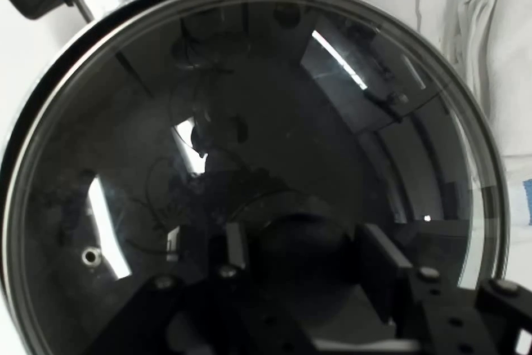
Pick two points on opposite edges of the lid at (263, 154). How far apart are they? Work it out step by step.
Actual size ≈ 23.5 cm
Opposite edges: (3, 214), (476, 106)
Size in the image = √((476 - 3)² + (214 - 106)²) = 485 px
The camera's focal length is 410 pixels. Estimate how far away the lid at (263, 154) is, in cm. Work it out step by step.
Distance = focal length × actual size / size in the image = 410 × 23.5 / 485 = 19.9 cm
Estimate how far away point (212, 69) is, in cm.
20.2
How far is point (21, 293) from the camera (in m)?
0.19
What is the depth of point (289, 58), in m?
0.21
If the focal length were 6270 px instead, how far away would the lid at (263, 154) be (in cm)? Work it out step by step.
Distance = focal length × actual size / size in the image = 6270 × 23.5 / 485 = 303.8 cm
